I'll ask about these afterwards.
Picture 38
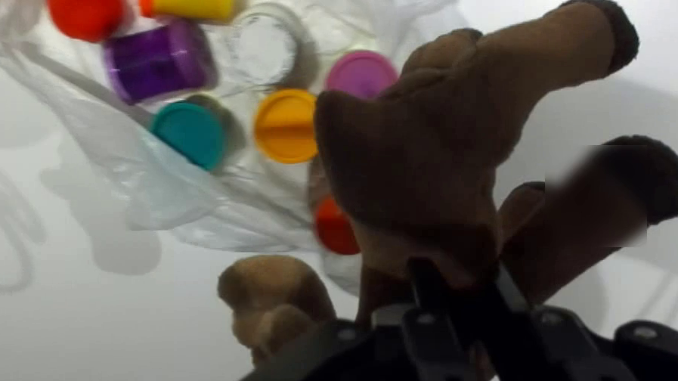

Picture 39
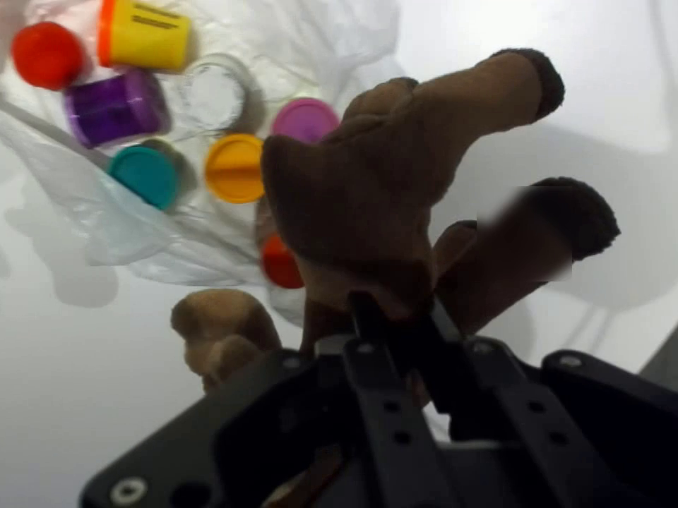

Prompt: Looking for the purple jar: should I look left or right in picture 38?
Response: left

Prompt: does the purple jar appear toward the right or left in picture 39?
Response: left

